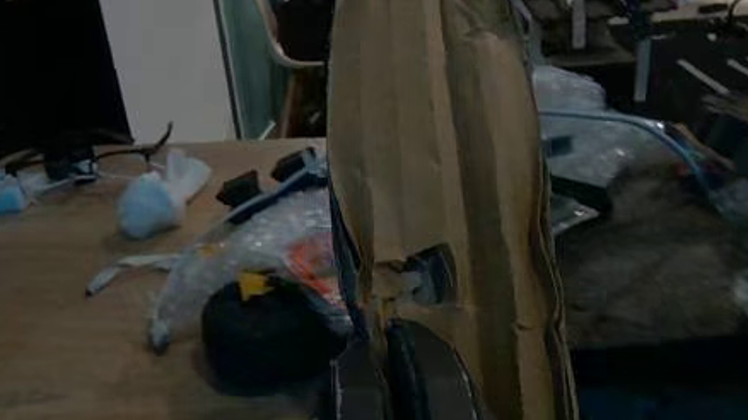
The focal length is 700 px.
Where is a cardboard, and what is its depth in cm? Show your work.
Location: (438, 164)
Endpoints: (359, 275), (553, 245)
Size in pixels = √((553 - 359)² + (275 - 245)²) = 196 px
True size ≈ 3.8 cm
Distance from the camera = focal length · true size / size in pixels = 700 · 3.8 / 196 = 13.6 cm
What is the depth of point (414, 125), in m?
0.143
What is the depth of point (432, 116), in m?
0.144
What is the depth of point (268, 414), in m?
0.331
